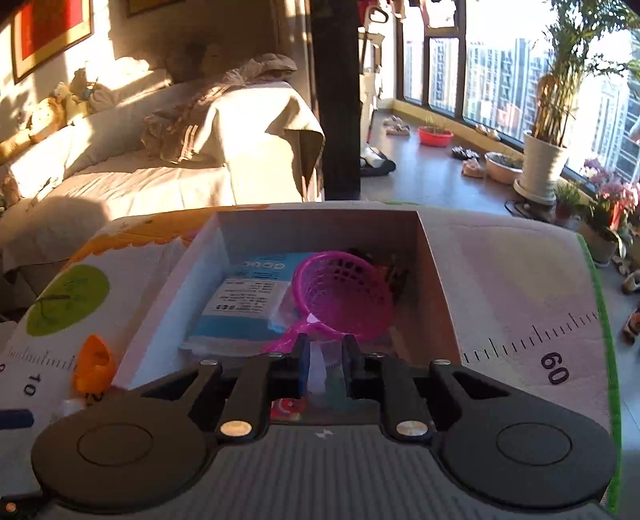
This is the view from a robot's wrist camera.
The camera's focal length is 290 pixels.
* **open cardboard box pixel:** (436,280)
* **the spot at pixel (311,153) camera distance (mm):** 847
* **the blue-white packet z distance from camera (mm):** 204
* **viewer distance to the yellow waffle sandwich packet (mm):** not found
